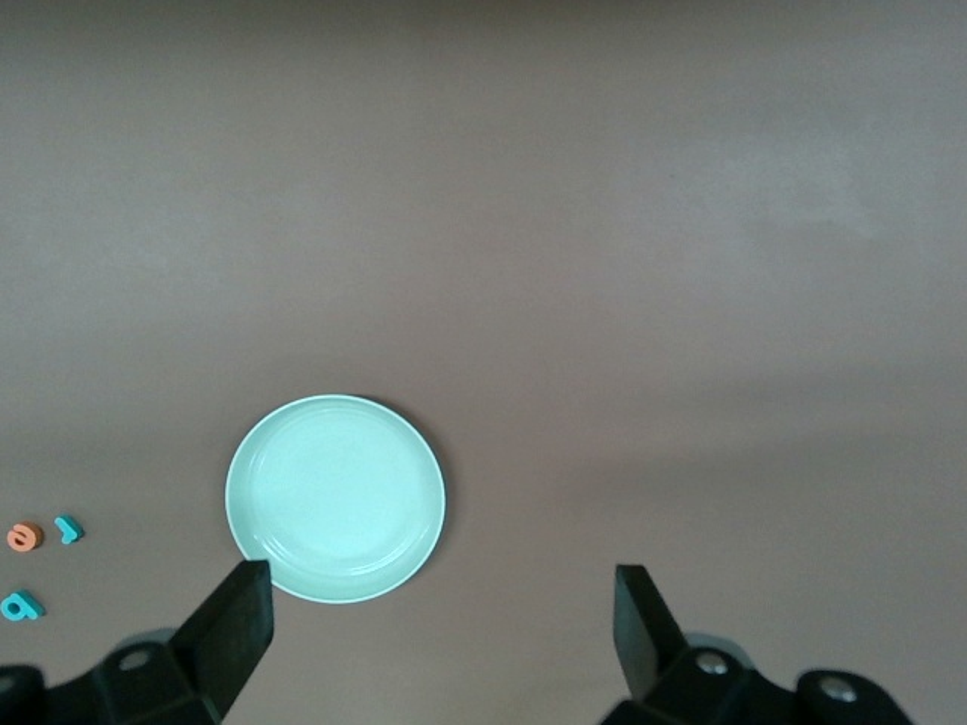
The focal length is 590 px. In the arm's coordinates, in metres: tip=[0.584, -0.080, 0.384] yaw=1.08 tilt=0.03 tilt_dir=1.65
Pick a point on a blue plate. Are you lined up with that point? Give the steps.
Blue plate: at (334, 490)
Where the gripper would land: (460, 388)
Error right in the picture ≈ -0.120 m
Error up in the picture ≈ -0.095 m
Picture right, in the arm's axes = (cos(yaw), sin(yaw)) = (cos(1.08), sin(1.08)) = (0.471, 0.882)
Picture up, in the arm's axes = (-sin(yaw), cos(yaw)) = (-0.882, 0.471)
Move = error right · picture right + error up · picture up = -0.120 · (0.471, 0.882) + (-0.095) · (-0.882, 0.471) = (0.027, -0.151) m
Goal = tip + move = (0.584, -0.080) + (0.027, -0.151) = (0.611, -0.231) m
Distance to move = √(0.027² + (-0.151)²) = 0.153 m
Lined up (within 0.02 m)? 0.153 ≥ 0.02, so no
